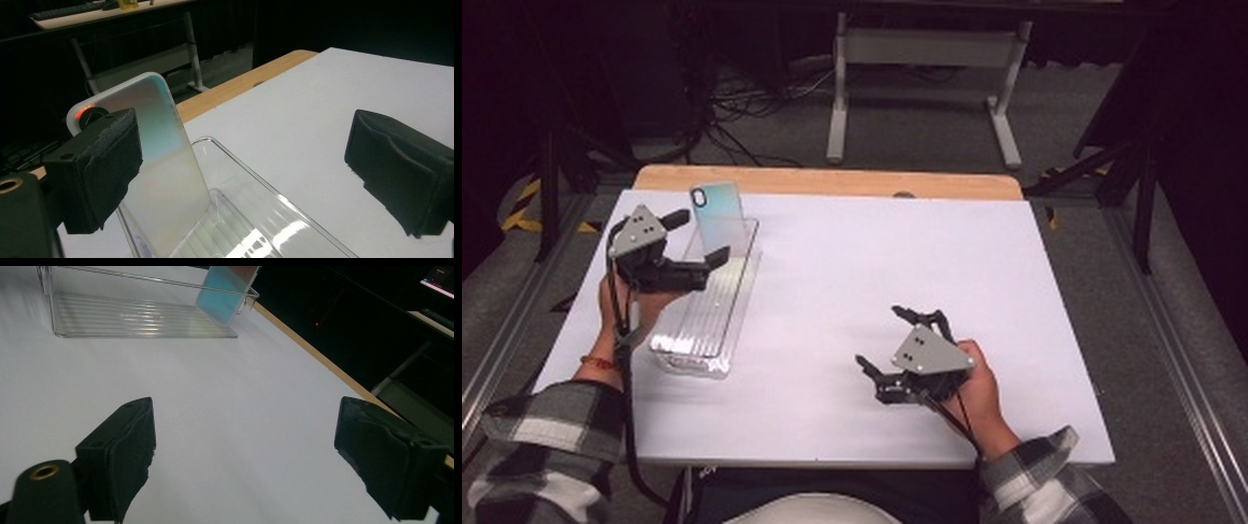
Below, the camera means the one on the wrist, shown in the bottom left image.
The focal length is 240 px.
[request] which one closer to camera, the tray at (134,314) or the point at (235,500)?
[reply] The point at (235,500)
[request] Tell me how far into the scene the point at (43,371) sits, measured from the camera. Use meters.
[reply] Roughly 0.203 m
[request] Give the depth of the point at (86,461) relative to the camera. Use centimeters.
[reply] Roughly 6.2 cm
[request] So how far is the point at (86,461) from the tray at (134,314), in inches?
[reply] Roughly 11.9 in
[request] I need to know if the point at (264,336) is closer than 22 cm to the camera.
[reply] No
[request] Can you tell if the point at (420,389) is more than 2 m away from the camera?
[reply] No
